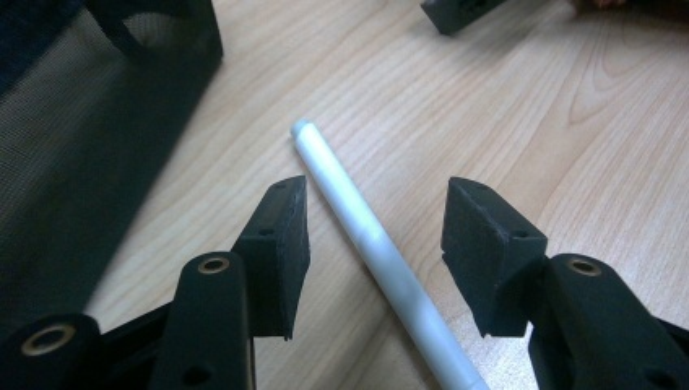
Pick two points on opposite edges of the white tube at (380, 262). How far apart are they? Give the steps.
Actual size ≈ 1.1 cm
Edge pixels: (371, 268), (396, 252)
Size in pixels = √((396 - 371)² + (268 - 252)²) = 30 px
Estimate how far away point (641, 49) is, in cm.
19.6
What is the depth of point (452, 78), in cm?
18.4
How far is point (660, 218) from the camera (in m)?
0.145
